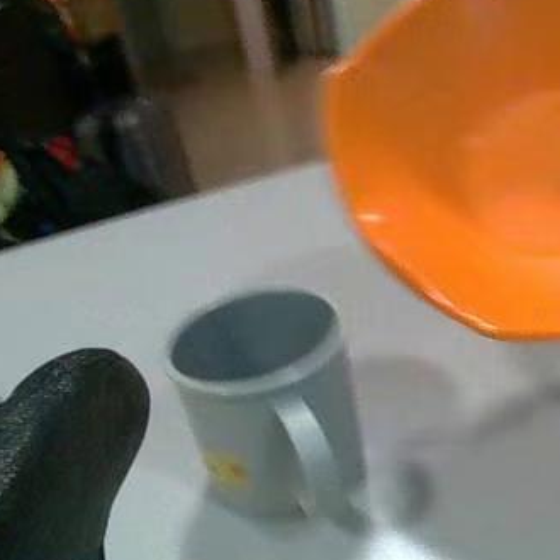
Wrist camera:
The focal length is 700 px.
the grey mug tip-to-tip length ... 11cm
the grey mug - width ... 7cm
